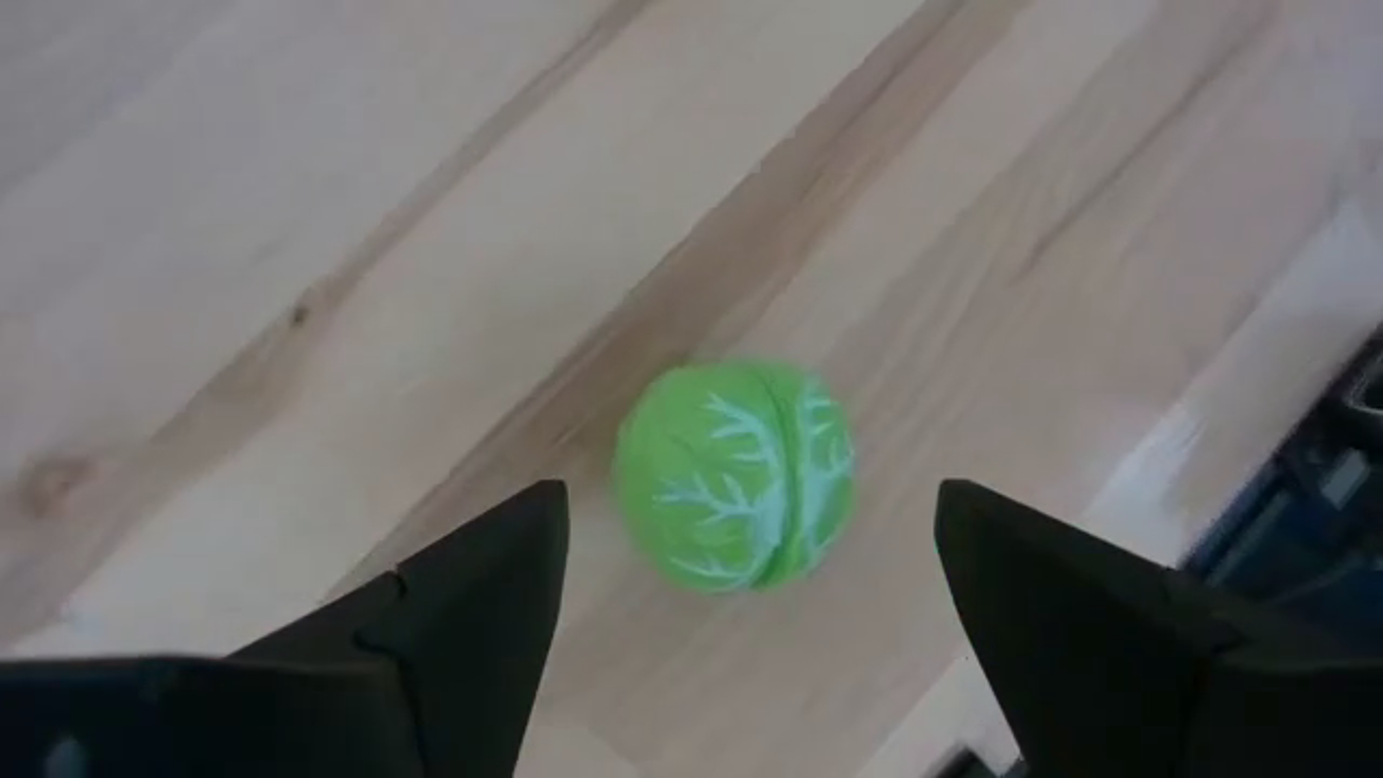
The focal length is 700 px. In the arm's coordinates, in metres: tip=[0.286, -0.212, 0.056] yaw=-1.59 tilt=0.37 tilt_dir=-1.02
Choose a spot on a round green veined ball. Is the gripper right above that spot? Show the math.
Round green veined ball: pixel (731, 450)
Spot straight below the gripper: (712, 480)
Offset right in the picture: about 0.004 m
Offset up in the picture: about 0.006 m
Picture right, in the arm's axes = (cos(yaw), sin(yaw)) = (cos(-1.59), sin(-1.59)) = (-0.019, -1.000)
Picture up, in the arm's axes = (-sin(yaw), cos(yaw)) = (1.000, -0.019)
Move = offset right * picture right + offset up * picture up = 0.004 * (-0.019, -1.000) + 0.006 * (1.000, -0.019) = (0.006, -0.004) m
Target = tip + move = (0.286, -0.212) + (0.006, -0.004) = (0.292, -0.216) m
Distance to move = sqrt(0.006^2 + (-0.004)^2) = 0.007 m
Lined up (within 0.02 m)? 0.007 < 0.02, so yes
